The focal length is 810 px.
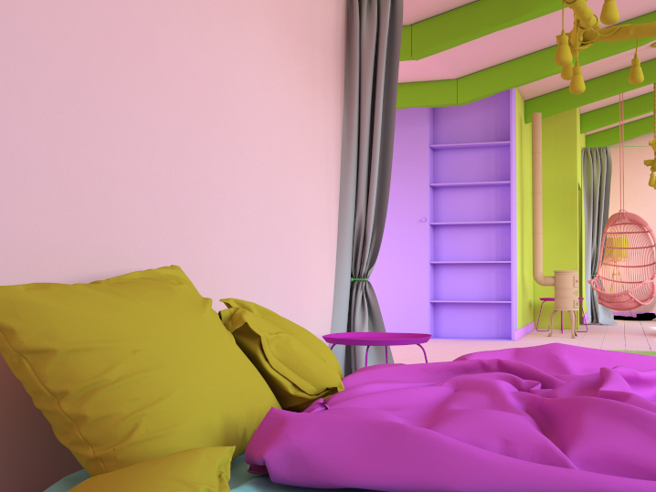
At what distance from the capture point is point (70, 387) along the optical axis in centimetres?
210

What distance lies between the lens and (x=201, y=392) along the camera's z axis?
7.39ft

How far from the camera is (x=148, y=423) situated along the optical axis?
2104 mm

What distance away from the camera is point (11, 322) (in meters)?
2.12

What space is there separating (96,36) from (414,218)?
716 cm

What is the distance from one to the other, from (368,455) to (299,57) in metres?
3.04

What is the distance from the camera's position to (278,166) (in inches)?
169

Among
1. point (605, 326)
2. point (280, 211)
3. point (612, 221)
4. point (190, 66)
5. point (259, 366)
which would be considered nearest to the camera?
point (259, 366)

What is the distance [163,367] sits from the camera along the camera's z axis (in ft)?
7.25

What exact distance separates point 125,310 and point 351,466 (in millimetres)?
769

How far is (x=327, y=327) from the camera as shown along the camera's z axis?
497 cm

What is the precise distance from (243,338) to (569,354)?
1.34m

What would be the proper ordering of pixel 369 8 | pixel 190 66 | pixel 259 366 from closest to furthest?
pixel 259 366, pixel 190 66, pixel 369 8

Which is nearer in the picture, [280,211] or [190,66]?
[190,66]

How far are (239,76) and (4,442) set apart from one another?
6.84ft

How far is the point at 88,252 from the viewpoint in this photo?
2.80 metres

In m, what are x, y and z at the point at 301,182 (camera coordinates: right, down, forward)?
(-0.15, -0.36, 4.61)

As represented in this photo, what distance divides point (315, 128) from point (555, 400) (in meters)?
2.88

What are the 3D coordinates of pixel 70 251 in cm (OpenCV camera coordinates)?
(-84, 2, 271)

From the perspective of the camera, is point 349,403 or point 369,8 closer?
point 349,403

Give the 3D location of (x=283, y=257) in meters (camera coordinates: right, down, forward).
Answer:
(-0.24, 0.06, 4.35)

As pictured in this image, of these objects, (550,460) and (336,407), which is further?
(336,407)

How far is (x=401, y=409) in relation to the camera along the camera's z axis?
2.50 meters
